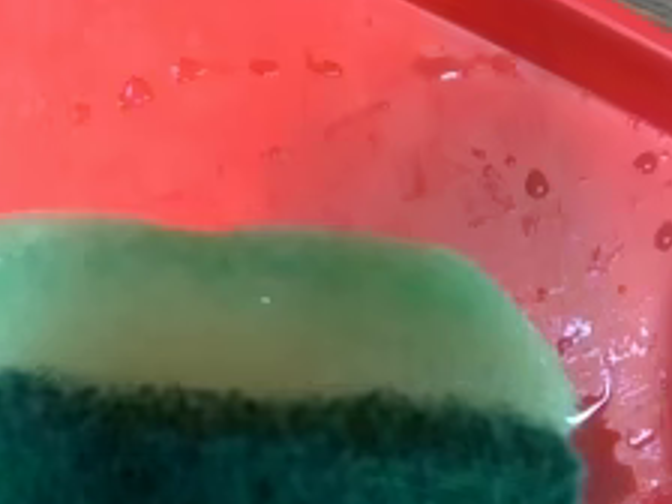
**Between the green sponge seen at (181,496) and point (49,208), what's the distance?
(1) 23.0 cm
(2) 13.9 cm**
2

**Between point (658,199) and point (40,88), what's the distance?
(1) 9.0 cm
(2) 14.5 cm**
2

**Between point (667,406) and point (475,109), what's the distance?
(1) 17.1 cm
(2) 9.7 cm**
2

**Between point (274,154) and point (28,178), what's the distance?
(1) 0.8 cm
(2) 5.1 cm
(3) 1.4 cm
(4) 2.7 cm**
2

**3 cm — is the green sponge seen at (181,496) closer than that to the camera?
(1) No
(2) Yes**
1

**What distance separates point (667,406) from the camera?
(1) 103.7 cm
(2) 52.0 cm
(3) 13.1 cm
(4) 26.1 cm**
4

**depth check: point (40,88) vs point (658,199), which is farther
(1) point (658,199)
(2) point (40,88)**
1

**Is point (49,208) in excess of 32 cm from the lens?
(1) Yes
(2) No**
2

